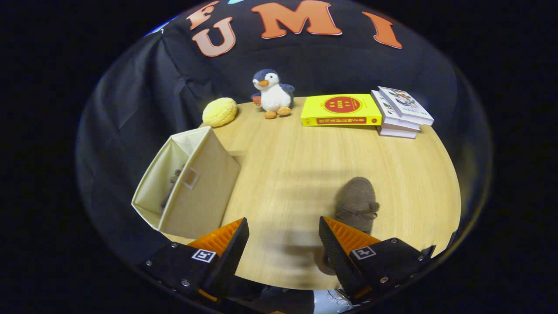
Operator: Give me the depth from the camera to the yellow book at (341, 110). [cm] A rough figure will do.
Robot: 41 cm
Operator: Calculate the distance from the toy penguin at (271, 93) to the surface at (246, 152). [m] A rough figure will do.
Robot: 0.27 m
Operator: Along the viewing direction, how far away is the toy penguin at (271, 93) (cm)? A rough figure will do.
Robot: 47 cm
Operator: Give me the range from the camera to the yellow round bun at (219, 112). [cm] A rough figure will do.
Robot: 53 cm
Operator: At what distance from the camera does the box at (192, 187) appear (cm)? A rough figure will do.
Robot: 23 cm
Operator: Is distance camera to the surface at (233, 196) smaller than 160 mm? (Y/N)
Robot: N
